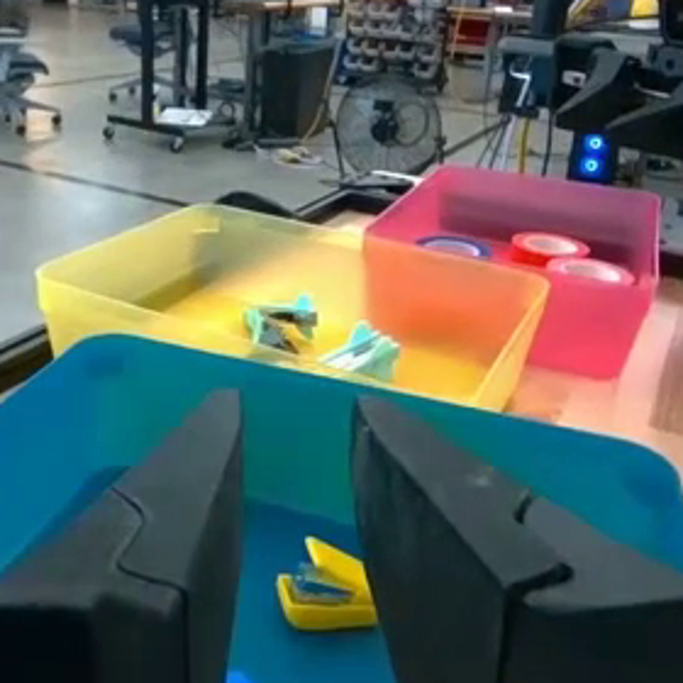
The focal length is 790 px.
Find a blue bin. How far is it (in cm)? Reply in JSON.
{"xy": [20, 472], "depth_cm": 33.6}
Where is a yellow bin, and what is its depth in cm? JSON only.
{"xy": [167, 281], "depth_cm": 56.8}
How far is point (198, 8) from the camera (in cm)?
453.2
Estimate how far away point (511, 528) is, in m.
0.068
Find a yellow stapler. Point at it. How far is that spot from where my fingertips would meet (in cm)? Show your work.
Where the fingertips would meet: at (299, 427), depth ≈ 11.0 cm
Yellow stapler: at (325, 593), depth ≈ 31.5 cm
Forward = object depth − fingertip depth = 31.5 − 11.0 = 20.5 cm
Right of the fingertips ≈ 3.0 cm
Down from the fingertips ≈ 10.3 cm
Total distance = √(forward² + right² + down²) = √(20.5² + 3.0² + 10.3²) = 23.1 cm
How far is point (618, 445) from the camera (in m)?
0.298
